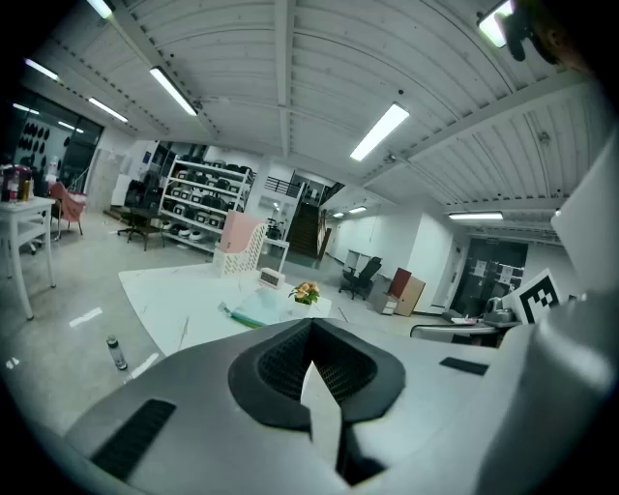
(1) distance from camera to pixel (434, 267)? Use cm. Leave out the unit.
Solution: 292.3
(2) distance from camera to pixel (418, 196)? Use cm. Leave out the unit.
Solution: 296.5
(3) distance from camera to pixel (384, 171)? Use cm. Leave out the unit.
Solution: 249.5
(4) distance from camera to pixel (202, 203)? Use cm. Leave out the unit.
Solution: 262.2
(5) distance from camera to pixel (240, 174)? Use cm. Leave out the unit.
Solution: 259.6
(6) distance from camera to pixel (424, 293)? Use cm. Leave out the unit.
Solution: 296.2
